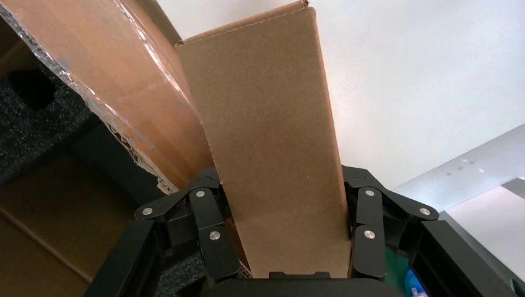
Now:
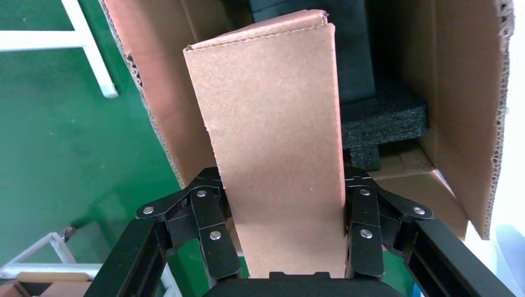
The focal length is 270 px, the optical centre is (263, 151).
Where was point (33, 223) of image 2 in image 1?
out of view
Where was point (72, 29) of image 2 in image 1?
out of view
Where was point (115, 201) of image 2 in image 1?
out of view
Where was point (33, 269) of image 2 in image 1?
out of view
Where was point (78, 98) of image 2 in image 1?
out of view
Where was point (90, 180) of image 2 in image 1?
out of view
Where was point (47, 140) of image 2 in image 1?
out of view
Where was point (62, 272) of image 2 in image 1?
out of view
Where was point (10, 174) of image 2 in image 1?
out of view
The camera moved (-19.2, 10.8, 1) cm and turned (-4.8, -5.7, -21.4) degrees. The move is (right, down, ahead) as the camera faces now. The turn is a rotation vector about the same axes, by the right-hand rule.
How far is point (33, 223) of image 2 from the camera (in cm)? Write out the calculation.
Same point in image 1: out of view, so can't triangulate
Depth by eye ≈ 184.4 cm
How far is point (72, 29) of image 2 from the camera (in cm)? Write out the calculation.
Same point in image 1: out of view, so can't triangulate
Depth by eye ≈ 108.7 cm
